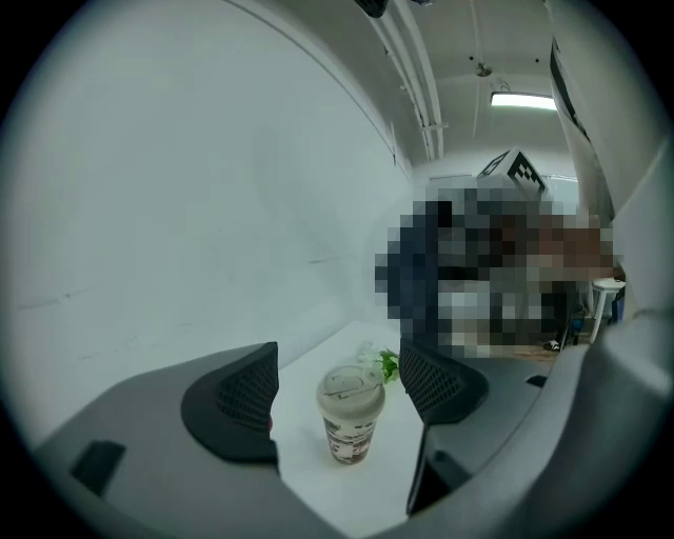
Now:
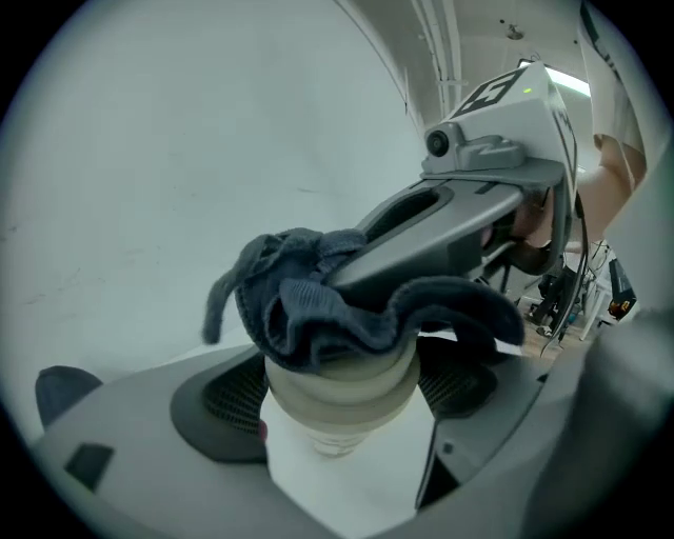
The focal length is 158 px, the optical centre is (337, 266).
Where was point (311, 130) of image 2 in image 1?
[312, 212]
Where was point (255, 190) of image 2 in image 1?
[276, 273]
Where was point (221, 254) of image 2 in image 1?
[254, 327]
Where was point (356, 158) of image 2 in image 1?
[350, 224]
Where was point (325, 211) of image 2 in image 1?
[330, 276]
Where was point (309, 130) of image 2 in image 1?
[311, 213]
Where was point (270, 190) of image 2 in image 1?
[286, 270]
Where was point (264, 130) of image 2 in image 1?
[278, 222]
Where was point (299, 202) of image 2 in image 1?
[309, 275]
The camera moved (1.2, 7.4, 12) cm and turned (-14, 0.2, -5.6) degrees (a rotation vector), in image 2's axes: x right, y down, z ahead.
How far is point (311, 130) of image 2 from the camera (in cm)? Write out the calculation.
In image 1: (312, 212)
Lens distortion: too large to triangulate
Depth by eye ≈ 40.4 cm
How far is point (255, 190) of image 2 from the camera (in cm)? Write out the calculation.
In image 1: (276, 273)
Lens distortion: too large to triangulate
Depth by eye ≈ 33.6 cm
